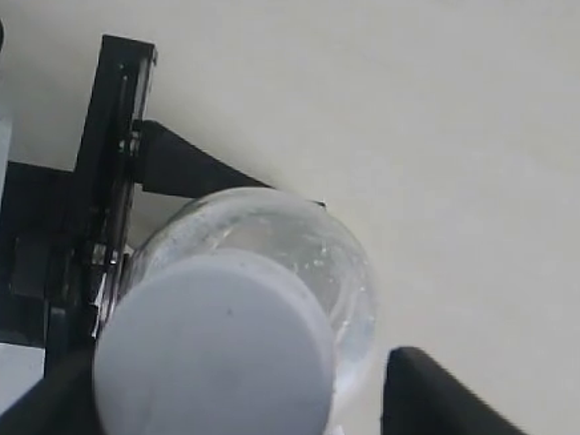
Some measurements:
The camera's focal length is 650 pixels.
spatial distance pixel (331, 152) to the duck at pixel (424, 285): not in view
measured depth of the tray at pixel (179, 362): not visible
